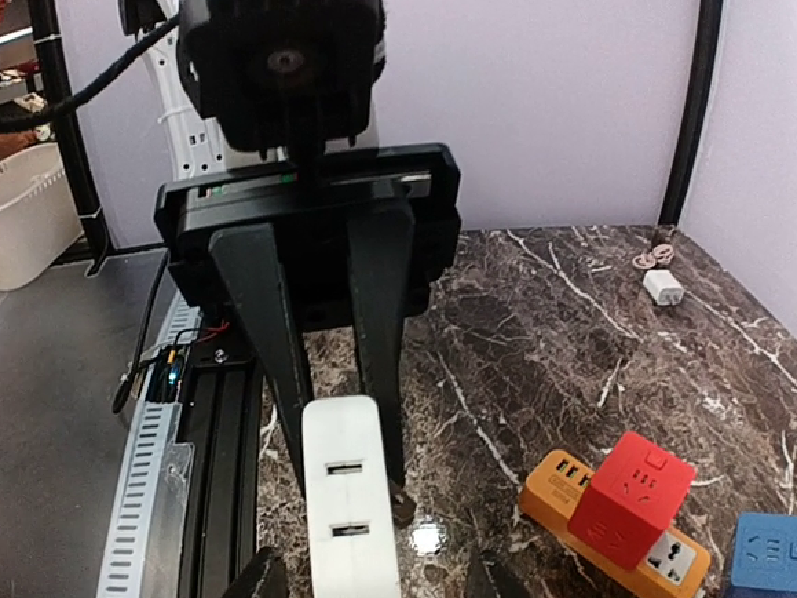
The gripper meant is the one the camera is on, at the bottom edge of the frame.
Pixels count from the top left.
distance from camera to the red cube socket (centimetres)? Approximately 24.3 centimeters.
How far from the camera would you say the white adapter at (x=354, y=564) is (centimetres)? Approximately 8.1 centimeters.
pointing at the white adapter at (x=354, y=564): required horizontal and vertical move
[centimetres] Left: 0.4 centimeters, up: 1.3 centimeters.
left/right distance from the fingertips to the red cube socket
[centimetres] Right: 15.3 centimeters.
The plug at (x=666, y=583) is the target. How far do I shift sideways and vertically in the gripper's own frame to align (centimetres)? Right: 19.8 centimeters, down: 17.6 centimeters.
